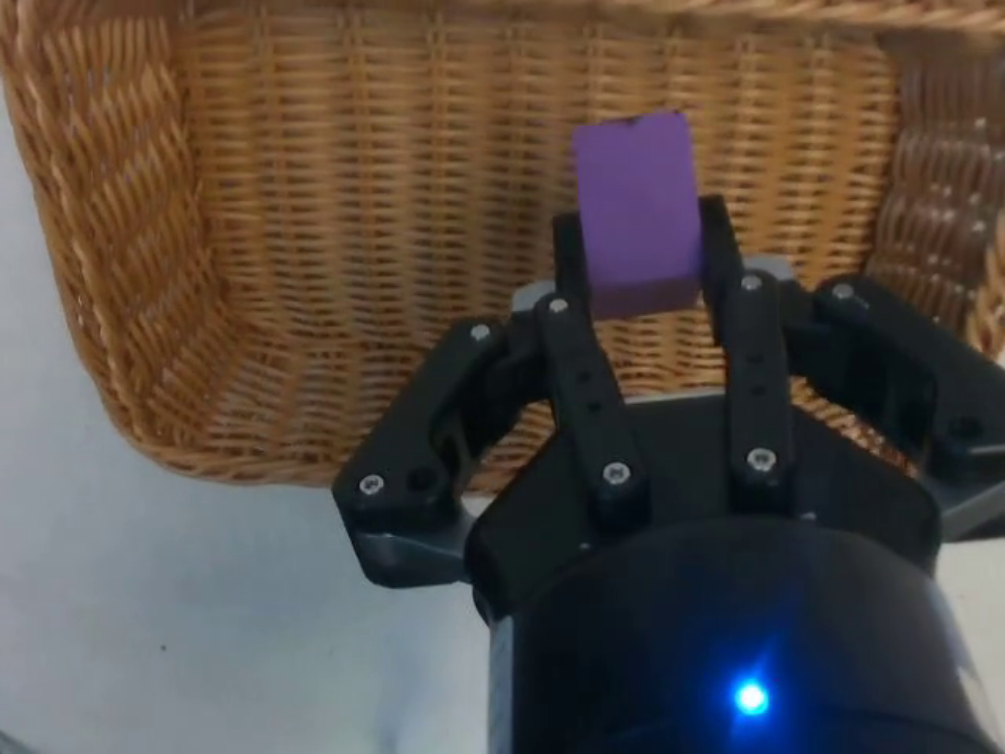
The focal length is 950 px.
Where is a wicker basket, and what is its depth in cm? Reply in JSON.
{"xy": [285, 187], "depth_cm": 33.4}
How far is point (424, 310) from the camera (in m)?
0.361
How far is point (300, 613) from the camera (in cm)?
47.8
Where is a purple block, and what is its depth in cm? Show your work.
Position in the image: (639, 219)
Endpoints: (581, 222), (698, 208)
Size in the image = sqrt((698 - 581)^2 + (222 - 208)^2) = 118 px
Physical size: about 2.4 cm
Distance from the camera = focal length * physical size / size in the image = 950 * 2.4 / 118 = 19.3 cm
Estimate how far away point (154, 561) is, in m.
0.464
